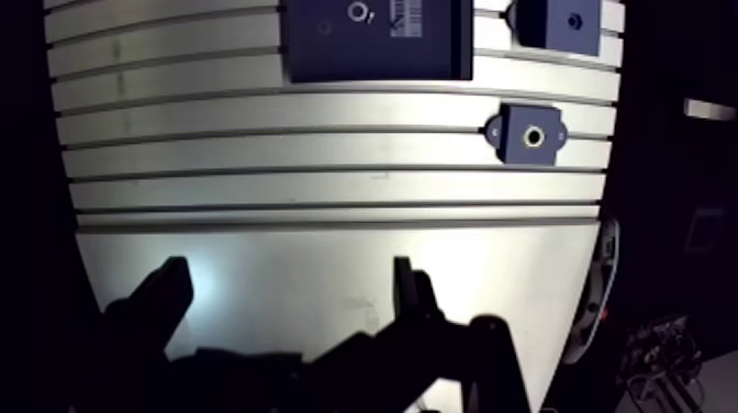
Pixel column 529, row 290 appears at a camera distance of 61 cm.
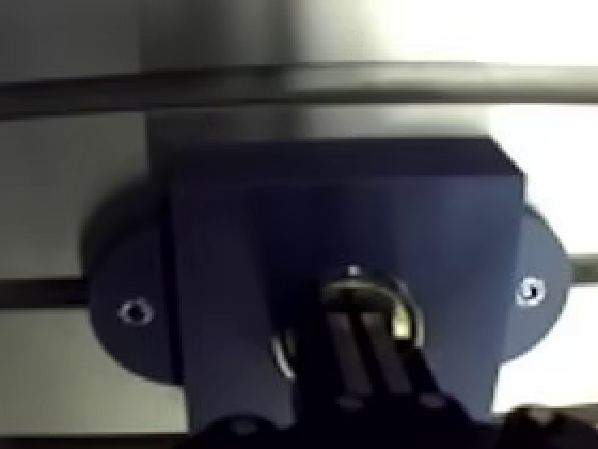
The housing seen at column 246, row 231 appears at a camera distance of 17 cm.
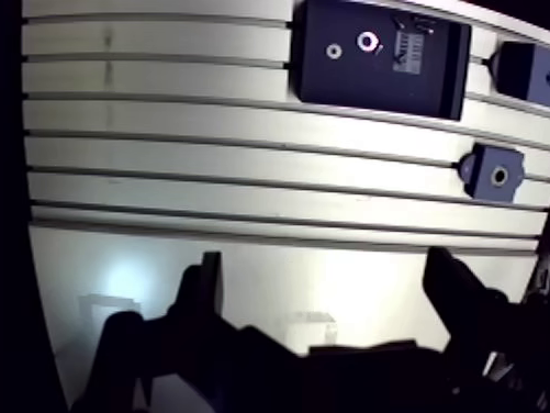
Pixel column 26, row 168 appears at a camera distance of 51 cm.
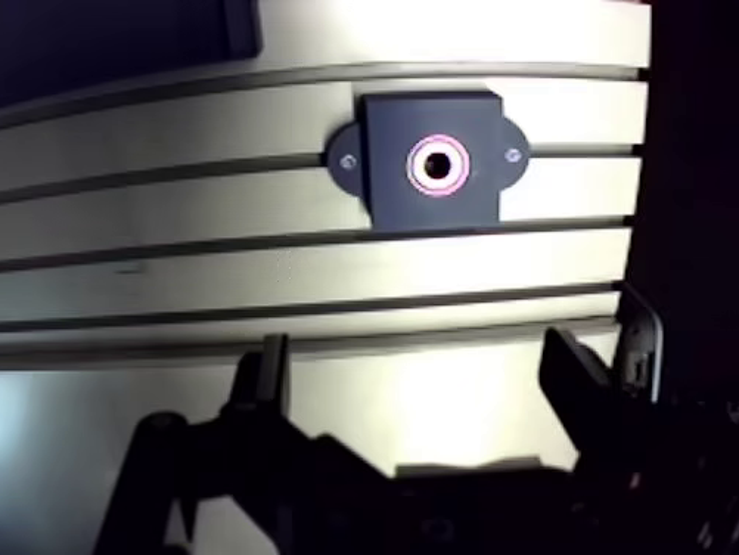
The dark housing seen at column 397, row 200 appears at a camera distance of 31 cm.
